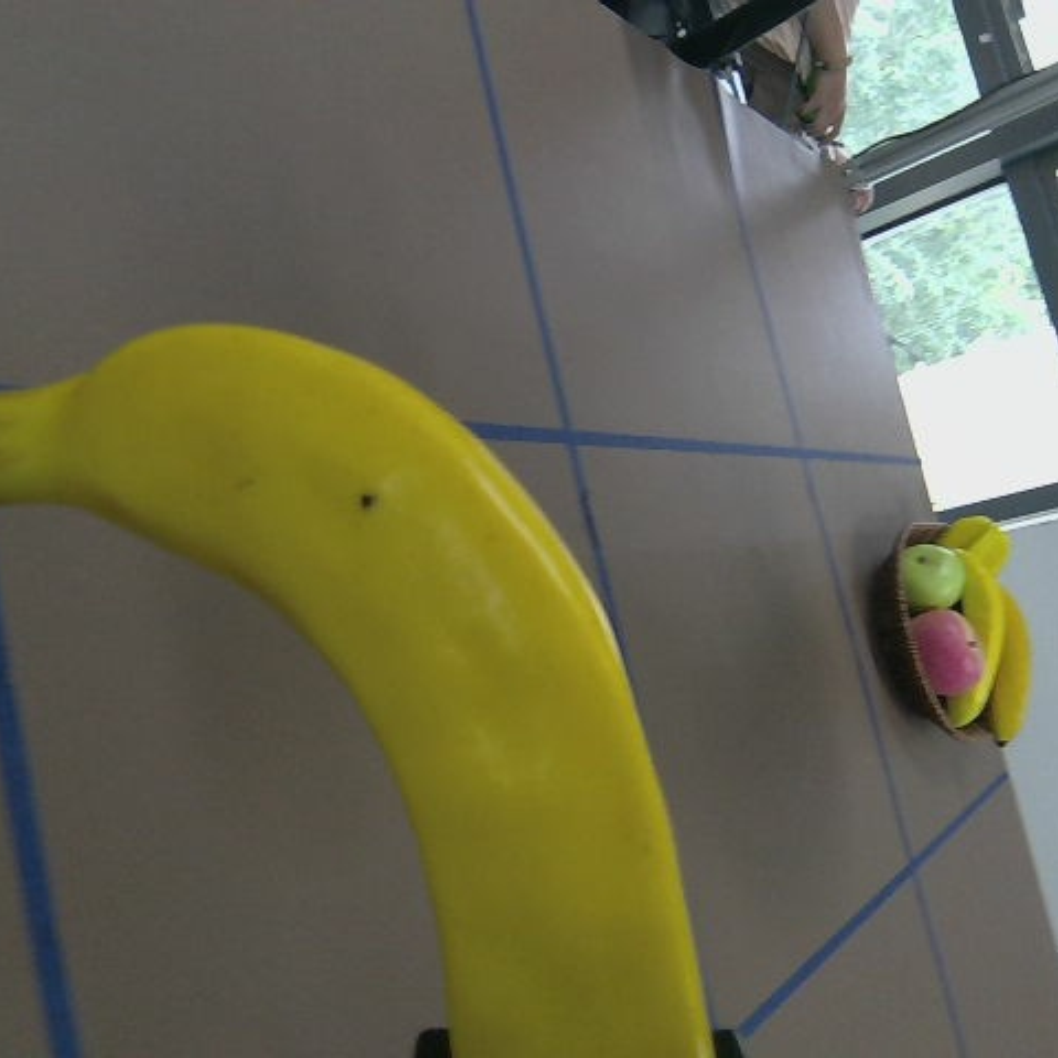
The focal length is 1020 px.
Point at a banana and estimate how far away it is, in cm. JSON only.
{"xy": [265, 452], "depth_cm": 13.9}
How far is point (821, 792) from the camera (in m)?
0.652
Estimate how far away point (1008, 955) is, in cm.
78.7
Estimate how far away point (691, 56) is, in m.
0.817
